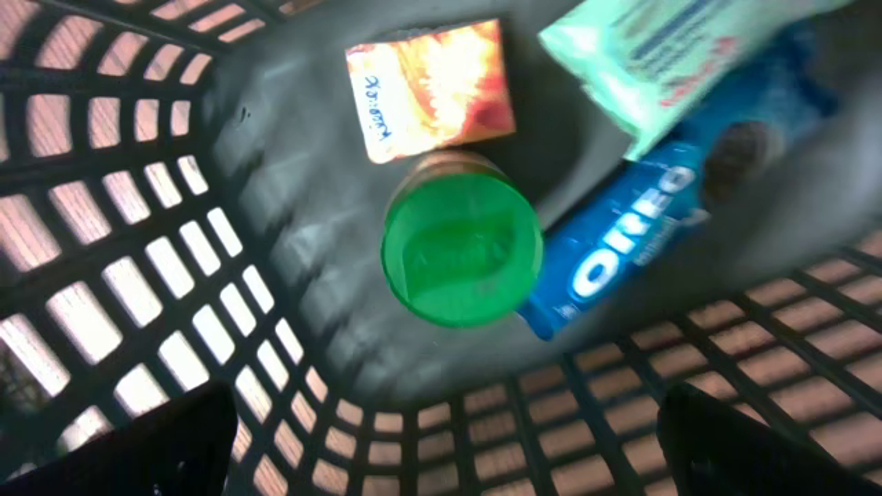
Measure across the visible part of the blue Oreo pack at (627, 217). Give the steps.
Real span ≈ 18.3 cm
Endpoints: (529, 298), (804, 74)
Span in pixels = sqrt((804 - 529)^2 + (298 - 74)^2) = 355 px
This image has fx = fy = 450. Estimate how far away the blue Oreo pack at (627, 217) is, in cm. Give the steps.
Depth = focal length * real span / span in pixels = 450 * 18.3 / 355 = 23.2 cm
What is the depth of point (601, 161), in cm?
25.1
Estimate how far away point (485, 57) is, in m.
0.21
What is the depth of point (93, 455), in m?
0.06
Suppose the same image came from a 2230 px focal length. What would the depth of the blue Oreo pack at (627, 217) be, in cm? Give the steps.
Depth = focal length * real span / span in pixels = 2230 * 18.3 / 355 = 115.0 cm
